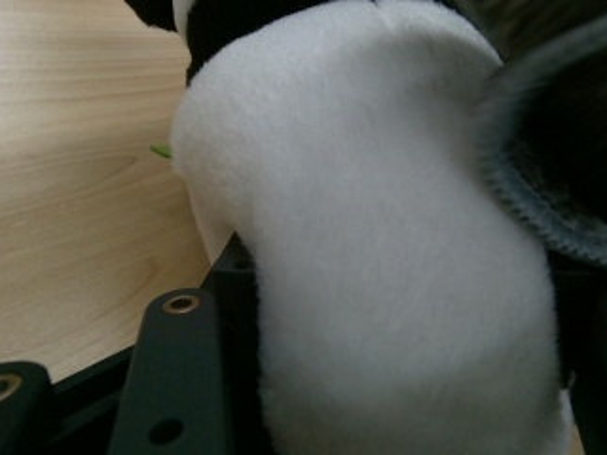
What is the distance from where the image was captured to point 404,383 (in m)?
0.067

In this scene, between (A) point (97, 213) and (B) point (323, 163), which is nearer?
(B) point (323, 163)

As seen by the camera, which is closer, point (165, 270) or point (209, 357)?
point (209, 357)

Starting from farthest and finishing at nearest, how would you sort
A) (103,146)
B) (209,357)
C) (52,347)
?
(103,146) > (52,347) > (209,357)

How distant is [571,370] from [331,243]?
52mm

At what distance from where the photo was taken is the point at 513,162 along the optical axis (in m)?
0.074

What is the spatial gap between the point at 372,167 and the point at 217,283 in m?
0.036

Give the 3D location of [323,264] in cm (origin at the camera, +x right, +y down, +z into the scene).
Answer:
(0.4, 0.6, 7.2)

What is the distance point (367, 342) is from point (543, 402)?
3.4 centimetres

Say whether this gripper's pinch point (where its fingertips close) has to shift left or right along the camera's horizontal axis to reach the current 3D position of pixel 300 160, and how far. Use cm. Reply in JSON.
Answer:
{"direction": "left", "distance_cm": 2.0}

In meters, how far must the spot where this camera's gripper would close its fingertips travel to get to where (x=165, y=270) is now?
0.125

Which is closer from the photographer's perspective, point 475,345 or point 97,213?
point 475,345

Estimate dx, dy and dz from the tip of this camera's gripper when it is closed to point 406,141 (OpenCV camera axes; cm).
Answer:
(-0.1, -1.7, -3.8)

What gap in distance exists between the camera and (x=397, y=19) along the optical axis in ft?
0.255

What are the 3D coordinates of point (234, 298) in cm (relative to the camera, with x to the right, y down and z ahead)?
(-1.3, 1.3, 7.9)

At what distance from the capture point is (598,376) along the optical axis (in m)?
0.064

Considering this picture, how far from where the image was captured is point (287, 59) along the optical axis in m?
0.080

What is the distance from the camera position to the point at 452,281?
0.220 feet

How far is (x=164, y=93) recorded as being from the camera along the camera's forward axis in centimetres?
27.4

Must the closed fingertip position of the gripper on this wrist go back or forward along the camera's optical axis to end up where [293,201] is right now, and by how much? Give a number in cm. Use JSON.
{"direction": "back", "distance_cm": 3.5}

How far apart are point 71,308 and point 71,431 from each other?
0.125m

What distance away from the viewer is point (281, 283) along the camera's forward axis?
0.247 ft

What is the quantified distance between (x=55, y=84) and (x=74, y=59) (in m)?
0.027

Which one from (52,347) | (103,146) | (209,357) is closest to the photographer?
(209,357)

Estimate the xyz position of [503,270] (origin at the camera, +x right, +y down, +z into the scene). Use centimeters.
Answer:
(3.4, 0.7, 6.7)

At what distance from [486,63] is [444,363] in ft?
0.184

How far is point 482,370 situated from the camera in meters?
0.066
